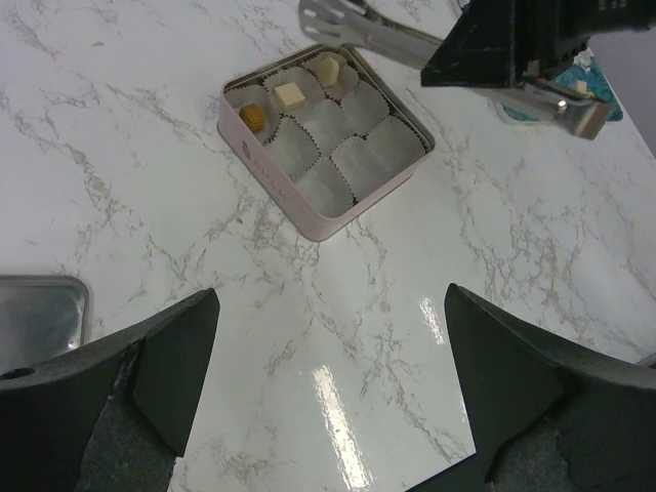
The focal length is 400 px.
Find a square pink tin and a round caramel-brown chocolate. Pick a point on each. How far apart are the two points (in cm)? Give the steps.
Square pink tin: at (269, 176), depth ≈ 40.9 cm
Round caramel-brown chocolate: at (252, 118), depth ≈ 42.2 cm
Gap across the image ≈ 6.7 cm
Depth gap = 42.2 - 40.9 = 1.3 cm
Straight-line distance = √(gap across the image² + depth gap²) = √(6.7² + 1.3²) = 6.8 cm
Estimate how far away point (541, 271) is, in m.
0.515
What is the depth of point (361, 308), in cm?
42.0
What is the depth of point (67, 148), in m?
0.383
